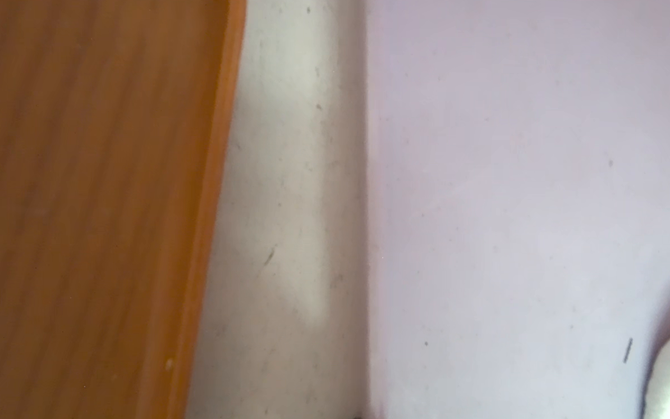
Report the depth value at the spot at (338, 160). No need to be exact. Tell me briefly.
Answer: It's 91 millimetres away.
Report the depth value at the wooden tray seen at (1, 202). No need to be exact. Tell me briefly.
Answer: It's 75 millimetres away.
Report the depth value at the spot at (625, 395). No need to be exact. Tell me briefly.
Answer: It's 111 millimetres away.
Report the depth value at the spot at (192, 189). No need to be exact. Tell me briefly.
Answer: It's 82 millimetres away.
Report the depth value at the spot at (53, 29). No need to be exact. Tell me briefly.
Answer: It's 76 millimetres away.
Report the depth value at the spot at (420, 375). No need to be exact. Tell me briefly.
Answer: It's 97 millimetres away.
